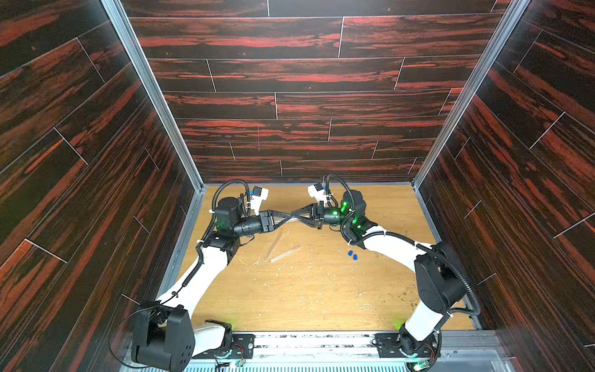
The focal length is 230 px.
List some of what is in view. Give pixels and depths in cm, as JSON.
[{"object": "clear test tube", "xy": [279, 237], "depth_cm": 101.0}, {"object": "clear test tube", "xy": [297, 248], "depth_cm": 97.8}]
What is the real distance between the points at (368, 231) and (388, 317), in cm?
38.6
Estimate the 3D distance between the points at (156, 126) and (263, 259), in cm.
68.9
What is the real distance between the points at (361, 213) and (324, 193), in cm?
15.2
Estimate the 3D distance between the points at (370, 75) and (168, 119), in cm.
80.9
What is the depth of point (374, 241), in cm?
60.8
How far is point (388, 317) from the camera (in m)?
0.811
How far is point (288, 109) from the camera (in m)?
0.910
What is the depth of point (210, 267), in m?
0.523
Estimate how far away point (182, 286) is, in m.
0.463
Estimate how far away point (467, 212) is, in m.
0.873
